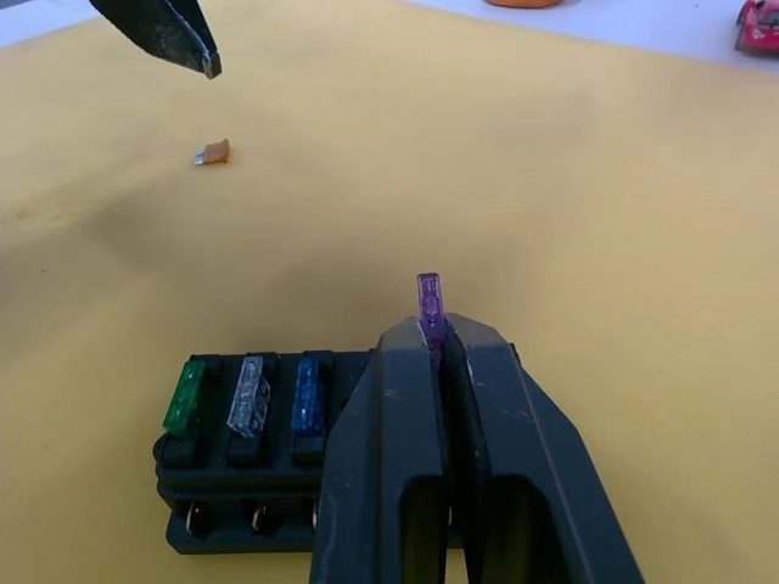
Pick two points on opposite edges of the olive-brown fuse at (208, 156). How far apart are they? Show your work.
True span ≈ 2.0 cm
Edges: (194, 161), (228, 150)
Span in the image = √((228 − 194)² + (161 − 150)²) = 36 px
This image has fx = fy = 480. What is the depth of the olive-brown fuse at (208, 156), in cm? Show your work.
Distance = focal length × true span / span in the image = 480 × 2.0 / 36 = 26.7 cm
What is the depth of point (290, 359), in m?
0.144
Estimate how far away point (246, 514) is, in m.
0.128
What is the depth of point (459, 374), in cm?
7.5
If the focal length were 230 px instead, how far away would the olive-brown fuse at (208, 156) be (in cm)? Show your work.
Distance = focal length × true span / span in the image = 230 × 2.0 / 36 = 12.8 cm
